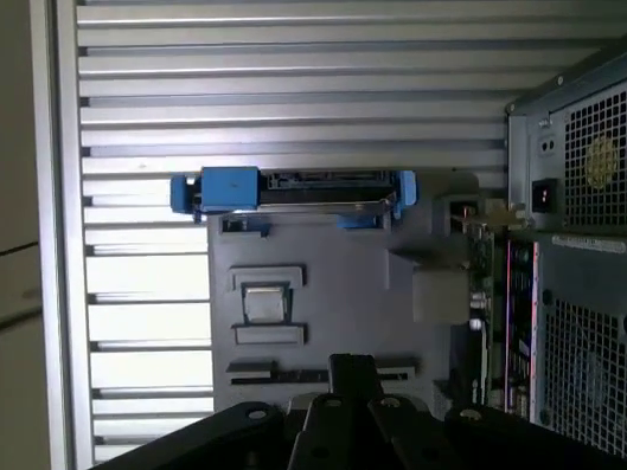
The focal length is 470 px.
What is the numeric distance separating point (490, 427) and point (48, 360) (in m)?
0.378

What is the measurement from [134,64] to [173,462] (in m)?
0.355

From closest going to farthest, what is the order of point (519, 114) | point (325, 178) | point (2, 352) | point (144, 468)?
point (144, 468) < point (325, 178) < point (519, 114) < point (2, 352)

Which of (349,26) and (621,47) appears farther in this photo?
(349,26)

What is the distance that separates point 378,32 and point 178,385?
0.328m

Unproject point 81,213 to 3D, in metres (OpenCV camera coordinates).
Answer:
(-0.187, -0.017, 0.377)

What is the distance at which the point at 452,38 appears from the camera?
0.373m

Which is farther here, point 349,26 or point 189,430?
point 349,26

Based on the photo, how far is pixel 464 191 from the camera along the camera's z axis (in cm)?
37.4

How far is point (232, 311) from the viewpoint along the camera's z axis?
370 millimetres

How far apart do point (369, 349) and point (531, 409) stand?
12.4 cm

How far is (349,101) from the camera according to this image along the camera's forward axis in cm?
37.5

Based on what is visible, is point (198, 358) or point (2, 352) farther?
point (2, 352)

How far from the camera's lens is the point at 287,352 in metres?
0.371

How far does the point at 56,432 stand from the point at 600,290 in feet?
1.352

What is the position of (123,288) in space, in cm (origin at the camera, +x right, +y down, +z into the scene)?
(-15.3, 4.3, 37.9)

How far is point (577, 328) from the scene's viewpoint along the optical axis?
27.5 centimetres

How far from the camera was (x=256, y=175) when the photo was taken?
0.717 feet

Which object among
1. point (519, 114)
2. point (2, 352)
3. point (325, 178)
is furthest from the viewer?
point (2, 352)

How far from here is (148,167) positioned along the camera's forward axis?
0.377 metres

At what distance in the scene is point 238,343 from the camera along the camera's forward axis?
1.209 feet

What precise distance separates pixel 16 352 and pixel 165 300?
1.065m

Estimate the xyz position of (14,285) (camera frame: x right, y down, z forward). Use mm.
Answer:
(-756, 129, 1182)
